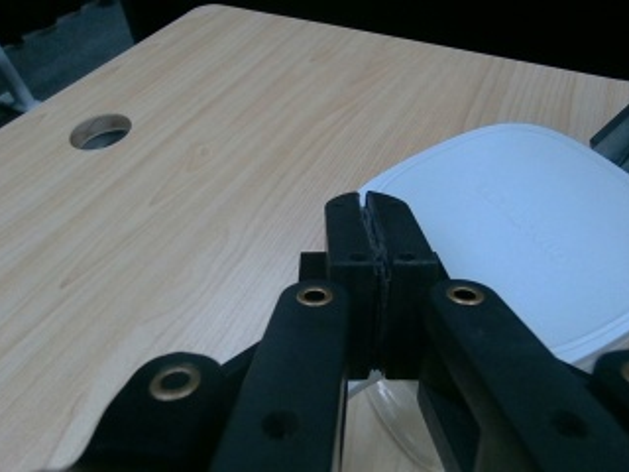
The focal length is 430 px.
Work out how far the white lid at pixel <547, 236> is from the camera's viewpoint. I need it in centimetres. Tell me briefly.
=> The range from the camera to the white lid at pixel <547, 236> is 10.6 cm.
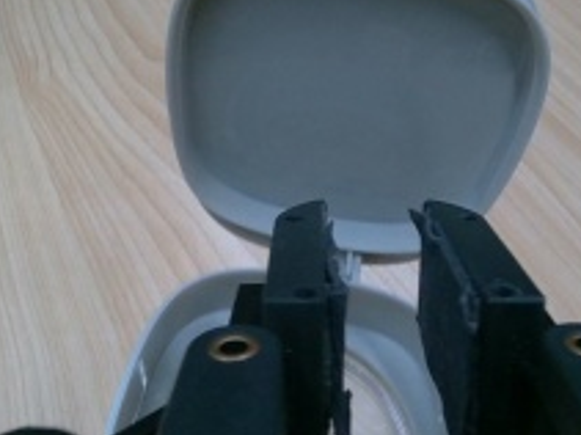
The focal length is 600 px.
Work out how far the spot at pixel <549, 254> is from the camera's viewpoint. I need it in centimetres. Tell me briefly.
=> The range from the camera to the spot at pixel <549, 254> is 29.4 cm.
